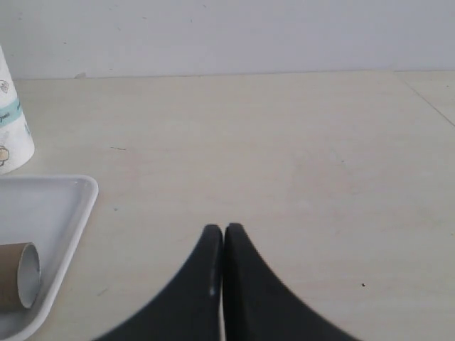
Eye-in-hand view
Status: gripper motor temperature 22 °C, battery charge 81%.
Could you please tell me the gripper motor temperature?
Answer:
22 °C
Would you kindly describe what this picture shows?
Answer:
A mostly bare, light wood-toned tabletop with a grey tray holding a brown cylindrical object at the left, a white item with teal markings behind it, and dark gripper fingers at the bottom.
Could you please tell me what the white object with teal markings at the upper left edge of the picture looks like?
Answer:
It looks like a white, rounded container or roll with a teal band, only partly in view.
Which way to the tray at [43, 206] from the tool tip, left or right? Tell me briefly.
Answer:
Easy: left.
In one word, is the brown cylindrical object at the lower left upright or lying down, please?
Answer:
Lying
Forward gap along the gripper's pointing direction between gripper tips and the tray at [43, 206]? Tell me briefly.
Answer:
Still 23cm.
